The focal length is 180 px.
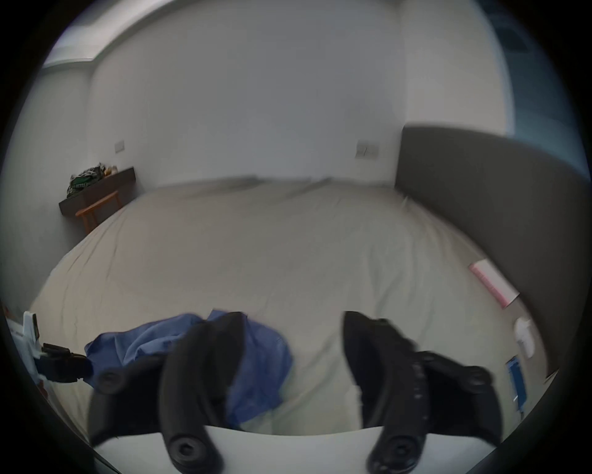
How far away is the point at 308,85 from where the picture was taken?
0.86 meters

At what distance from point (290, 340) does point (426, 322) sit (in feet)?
0.91

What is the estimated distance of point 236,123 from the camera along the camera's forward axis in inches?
38.60

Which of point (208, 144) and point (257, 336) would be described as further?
point (208, 144)

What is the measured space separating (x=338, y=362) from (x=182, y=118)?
156.4cm

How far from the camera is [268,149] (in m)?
1.09

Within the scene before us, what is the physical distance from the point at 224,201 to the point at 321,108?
2.808ft

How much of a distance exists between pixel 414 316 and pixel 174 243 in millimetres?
695

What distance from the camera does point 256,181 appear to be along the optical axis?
1.11 meters

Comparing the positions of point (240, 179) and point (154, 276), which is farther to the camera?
point (240, 179)

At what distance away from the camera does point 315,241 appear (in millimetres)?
519

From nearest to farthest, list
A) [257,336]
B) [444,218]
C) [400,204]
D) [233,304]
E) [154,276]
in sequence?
1. [257,336]
2. [233,304]
3. [154,276]
4. [444,218]
5. [400,204]

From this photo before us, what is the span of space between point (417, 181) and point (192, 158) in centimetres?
155.9

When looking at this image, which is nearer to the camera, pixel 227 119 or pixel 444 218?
pixel 444 218

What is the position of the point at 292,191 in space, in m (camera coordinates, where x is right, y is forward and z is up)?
(-0.021, 0.929, 0.248)

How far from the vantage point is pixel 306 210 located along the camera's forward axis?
0.72 metres

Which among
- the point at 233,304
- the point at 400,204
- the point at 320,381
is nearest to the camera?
the point at 320,381

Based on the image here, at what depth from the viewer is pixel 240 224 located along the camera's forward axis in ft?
1.97

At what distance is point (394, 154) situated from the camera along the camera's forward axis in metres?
1.08

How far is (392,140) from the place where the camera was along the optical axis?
102.6cm

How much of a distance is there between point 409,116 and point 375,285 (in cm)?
127.3

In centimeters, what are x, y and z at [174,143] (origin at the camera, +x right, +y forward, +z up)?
(-94.2, 100.3, 72.7)

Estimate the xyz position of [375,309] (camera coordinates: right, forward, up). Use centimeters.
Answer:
(16.0, 31.2, -14.5)
